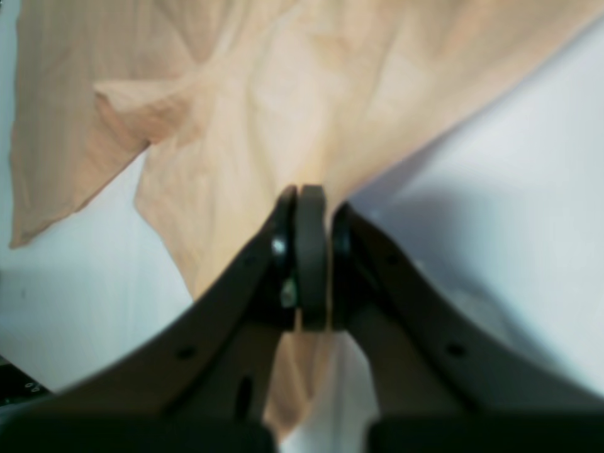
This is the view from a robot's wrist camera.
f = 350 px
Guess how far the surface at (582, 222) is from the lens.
~8.7 cm
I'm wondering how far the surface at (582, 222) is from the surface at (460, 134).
~4.0 cm
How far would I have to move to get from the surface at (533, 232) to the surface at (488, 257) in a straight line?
~1.4 cm
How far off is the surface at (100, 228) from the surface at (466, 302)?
~28.1 cm
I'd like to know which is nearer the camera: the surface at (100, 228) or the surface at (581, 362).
The surface at (581, 362)
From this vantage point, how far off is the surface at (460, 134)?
~10.0 cm
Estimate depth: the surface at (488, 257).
~10.1 cm
